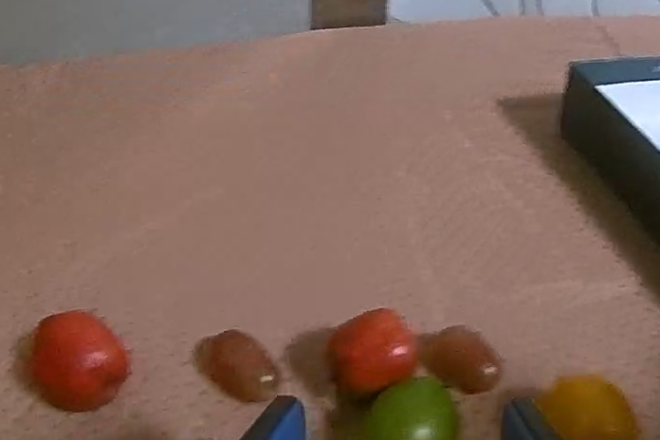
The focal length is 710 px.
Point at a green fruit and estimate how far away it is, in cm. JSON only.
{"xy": [413, 422], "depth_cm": 20.9}
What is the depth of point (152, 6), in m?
0.467
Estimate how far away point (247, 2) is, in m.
0.491
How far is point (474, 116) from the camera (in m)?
0.390
